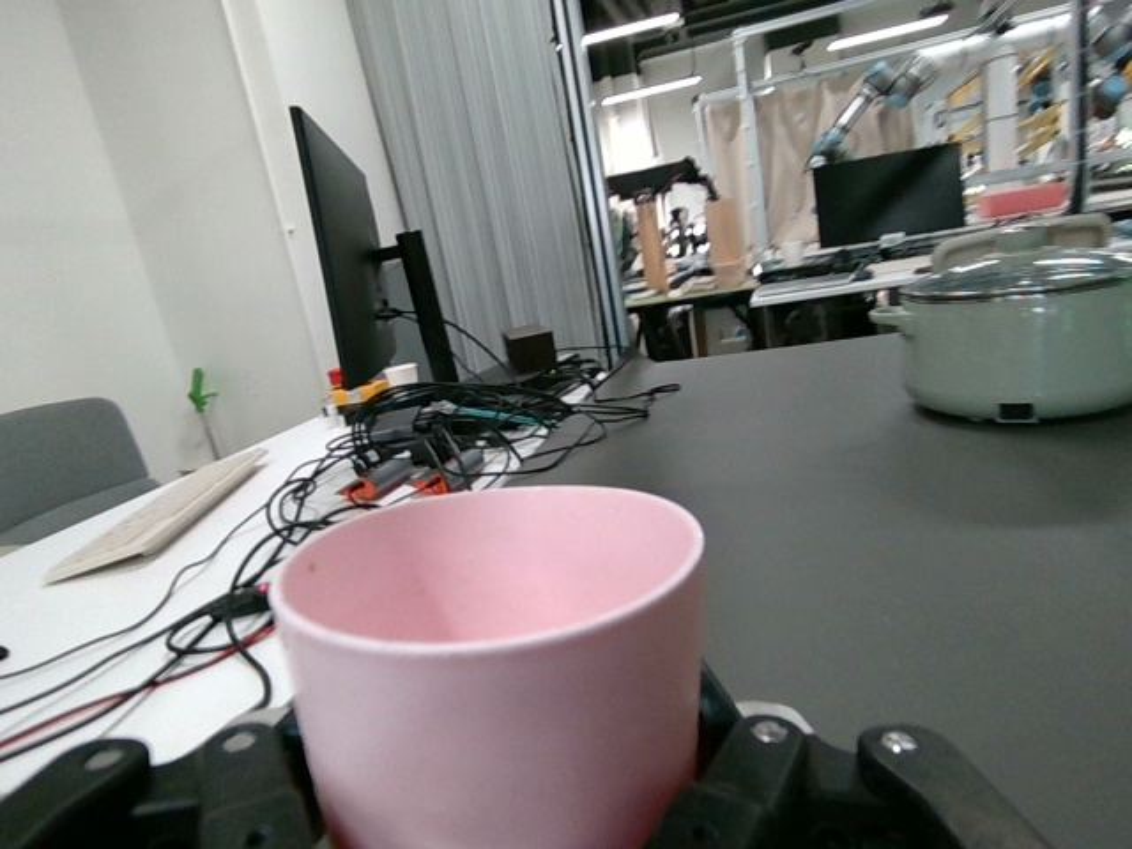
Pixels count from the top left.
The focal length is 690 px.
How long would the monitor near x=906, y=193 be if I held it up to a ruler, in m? 0.568 m
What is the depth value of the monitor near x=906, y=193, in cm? 266.6 cm
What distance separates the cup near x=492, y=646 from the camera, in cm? 8.7 cm
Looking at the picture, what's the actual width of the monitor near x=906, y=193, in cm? 29.8 cm
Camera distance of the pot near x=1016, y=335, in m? 0.662 m
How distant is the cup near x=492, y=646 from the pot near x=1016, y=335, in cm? 73.6 cm
